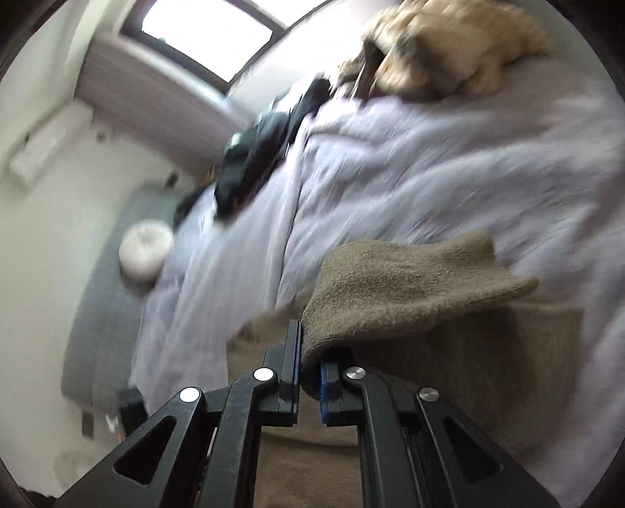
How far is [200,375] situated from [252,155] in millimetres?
627

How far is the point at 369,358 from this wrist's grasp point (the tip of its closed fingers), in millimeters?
35

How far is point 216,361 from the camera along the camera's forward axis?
0.45 meters

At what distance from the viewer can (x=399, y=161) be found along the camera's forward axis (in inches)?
11.94

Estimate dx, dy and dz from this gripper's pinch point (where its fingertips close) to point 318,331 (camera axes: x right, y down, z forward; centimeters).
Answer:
(0.3, -1.1, -3.4)

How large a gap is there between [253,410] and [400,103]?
511 mm

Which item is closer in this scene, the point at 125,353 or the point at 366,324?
the point at 366,324

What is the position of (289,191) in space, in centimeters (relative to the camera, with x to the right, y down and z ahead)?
(-4.4, -17.7, 53.7)

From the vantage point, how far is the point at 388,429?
0.163 ft

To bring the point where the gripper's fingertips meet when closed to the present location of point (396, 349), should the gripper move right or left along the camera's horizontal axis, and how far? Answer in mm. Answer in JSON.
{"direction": "right", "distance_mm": 46}

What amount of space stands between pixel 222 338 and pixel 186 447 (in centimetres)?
46.1

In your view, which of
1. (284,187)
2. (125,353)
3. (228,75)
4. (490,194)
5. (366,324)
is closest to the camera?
(366,324)

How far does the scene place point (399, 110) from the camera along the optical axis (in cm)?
35.8

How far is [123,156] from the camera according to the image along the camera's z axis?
4.756 feet

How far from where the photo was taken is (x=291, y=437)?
9.59 inches

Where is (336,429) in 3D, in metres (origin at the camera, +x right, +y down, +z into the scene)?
(0.030, 0.173, 0.215)

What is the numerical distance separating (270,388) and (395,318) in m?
0.05

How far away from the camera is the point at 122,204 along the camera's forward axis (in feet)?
4.56

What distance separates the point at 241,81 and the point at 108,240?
4.483 feet

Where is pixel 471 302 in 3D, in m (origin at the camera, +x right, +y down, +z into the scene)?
(0.071, 0.015, 0.087)

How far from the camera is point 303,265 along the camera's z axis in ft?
1.23

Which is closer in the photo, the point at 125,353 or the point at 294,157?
the point at 294,157

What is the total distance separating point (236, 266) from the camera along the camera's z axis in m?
0.54

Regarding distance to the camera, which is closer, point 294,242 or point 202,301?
point 294,242

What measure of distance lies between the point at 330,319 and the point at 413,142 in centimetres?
31.2

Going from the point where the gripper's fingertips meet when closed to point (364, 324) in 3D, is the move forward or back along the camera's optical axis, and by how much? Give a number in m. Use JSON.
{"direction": "back", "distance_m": 0.041}

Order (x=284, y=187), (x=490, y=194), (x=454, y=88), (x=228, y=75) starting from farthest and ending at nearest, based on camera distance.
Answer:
(x=228, y=75), (x=284, y=187), (x=454, y=88), (x=490, y=194)
